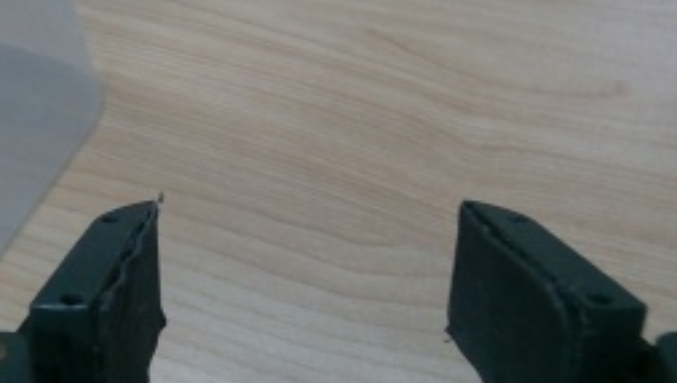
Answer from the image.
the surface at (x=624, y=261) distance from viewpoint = 0.19 meters.
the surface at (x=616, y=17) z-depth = 0.26 meters.
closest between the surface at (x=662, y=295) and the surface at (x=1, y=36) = The surface at (x=1, y=36).
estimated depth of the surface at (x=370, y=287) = 0.18 meters.
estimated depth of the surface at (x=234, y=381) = 0.16 meters.
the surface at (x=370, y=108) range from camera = 0.22 meters.
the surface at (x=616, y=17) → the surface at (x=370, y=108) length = 0.12 meters.
